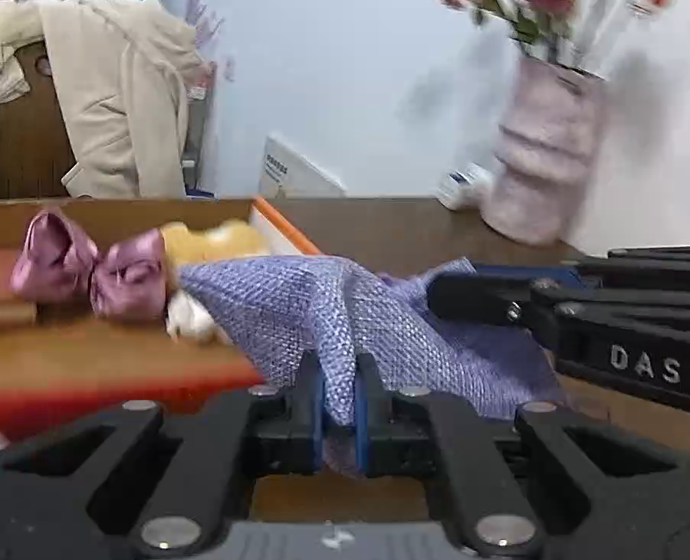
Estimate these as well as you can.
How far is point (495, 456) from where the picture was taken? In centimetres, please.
It's about 8.1 cm away.
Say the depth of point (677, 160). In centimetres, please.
Roughly 62.5 cm from the viewpoint.
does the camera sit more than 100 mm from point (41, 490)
no
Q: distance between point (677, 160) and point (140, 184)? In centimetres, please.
Just about 90.1 cm.
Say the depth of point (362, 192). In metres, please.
The camera is 1.221 m from point (362, 192).
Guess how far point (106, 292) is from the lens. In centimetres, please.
37.9 cm.
